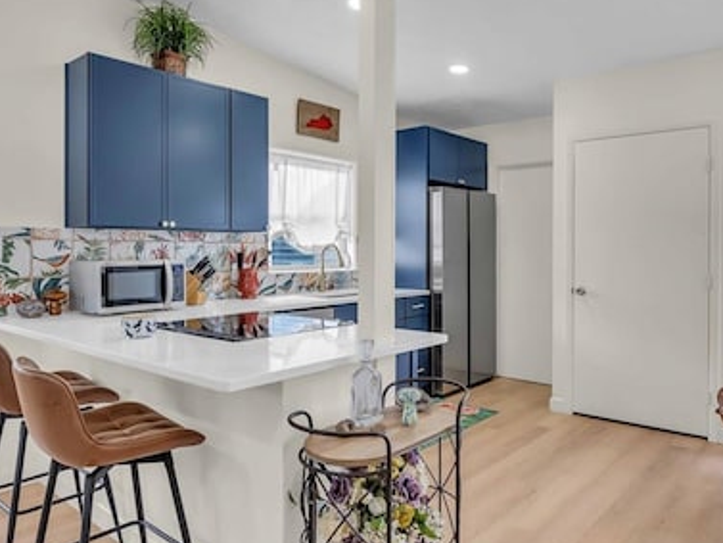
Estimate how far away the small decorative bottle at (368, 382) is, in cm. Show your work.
Endpoints: (367, 338), (366, 427)
Physical size ≈ 26.8 cm
Apparent size = √((367 - 366)² + (427 - 338)²) = 89 px
Focal length ≈ 580 px
Depth = focal length · physical size / apparent size = 580 · 26.8 / 89 = 174.7 cm
